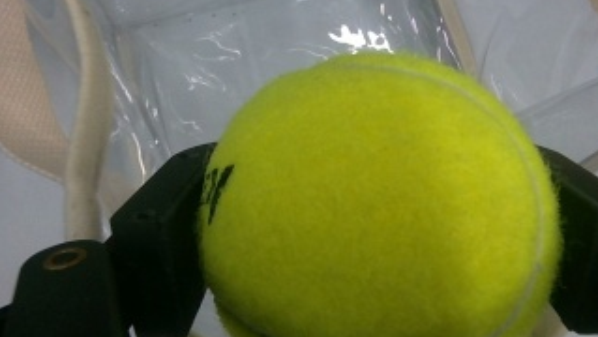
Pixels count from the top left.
Question: need distance the surface at <477, 193> to the surface at <559, 307>
(in inches)
Answer: Best guess: 1.4 inches.

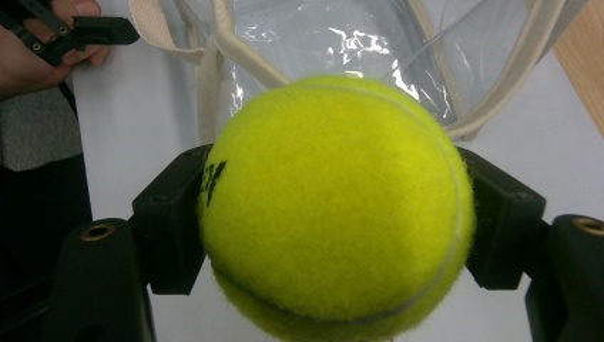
Question: need distance the surface at <274, 245> to the surface at <193, 127>
(in inches)
Answer: Best guess: 11.4 inches.

